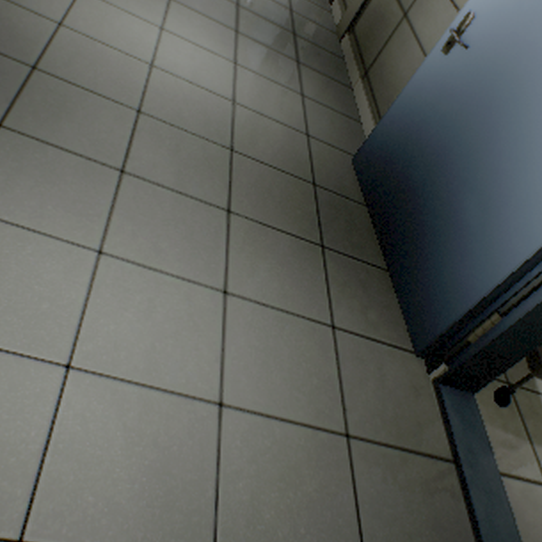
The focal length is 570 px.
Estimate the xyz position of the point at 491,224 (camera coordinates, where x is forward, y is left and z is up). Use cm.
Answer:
(229, -89, 19)

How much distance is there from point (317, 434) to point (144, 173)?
1322mm

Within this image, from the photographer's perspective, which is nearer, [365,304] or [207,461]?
[207,461]

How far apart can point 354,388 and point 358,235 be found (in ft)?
3.28

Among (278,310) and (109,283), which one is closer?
(109,283)

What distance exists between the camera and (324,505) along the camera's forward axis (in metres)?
1.84

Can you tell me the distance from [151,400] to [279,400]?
0.47 m

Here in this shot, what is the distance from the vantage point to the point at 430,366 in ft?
8.26

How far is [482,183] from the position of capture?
2394mm

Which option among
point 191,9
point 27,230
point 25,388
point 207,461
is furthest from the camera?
point 191,9

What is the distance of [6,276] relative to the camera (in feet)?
6.00

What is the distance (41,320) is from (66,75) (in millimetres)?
1432

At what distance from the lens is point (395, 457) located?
2.12 m

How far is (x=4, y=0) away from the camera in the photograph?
2.85 metres

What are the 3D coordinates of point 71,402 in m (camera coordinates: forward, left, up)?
(1.66, 0.58, -0.38)

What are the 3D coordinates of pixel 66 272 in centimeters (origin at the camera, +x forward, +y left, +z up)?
(195, 70, 0)

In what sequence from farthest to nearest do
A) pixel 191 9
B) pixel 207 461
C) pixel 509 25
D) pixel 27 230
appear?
pixel 191 9, pixel 509 25, pixel 27 230, pixel 207 461

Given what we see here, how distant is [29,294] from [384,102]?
279cm

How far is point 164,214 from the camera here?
93.7 inches

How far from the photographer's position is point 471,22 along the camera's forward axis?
2723mm

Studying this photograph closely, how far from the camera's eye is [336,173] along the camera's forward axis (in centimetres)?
333

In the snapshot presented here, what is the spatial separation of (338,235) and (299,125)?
0.96m
